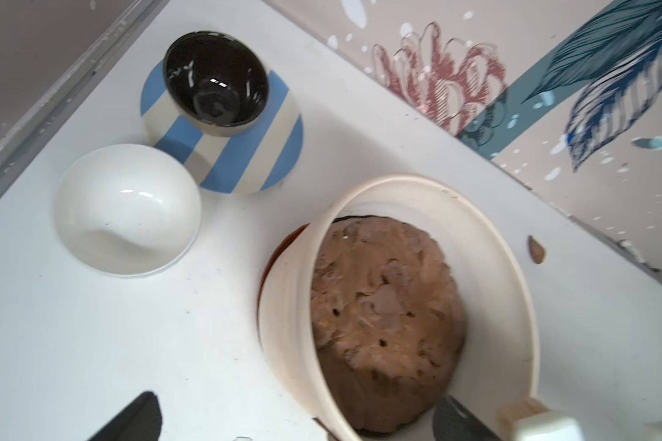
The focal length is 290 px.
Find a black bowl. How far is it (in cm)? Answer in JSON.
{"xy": [215, 77], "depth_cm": 34.4}
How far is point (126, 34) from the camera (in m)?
0.404
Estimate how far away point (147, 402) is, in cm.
8.7
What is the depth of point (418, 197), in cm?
25.1
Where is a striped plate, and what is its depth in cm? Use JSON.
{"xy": [243, 163], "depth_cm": 36.2}
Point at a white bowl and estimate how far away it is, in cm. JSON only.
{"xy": [128, 194], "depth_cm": 29.5}
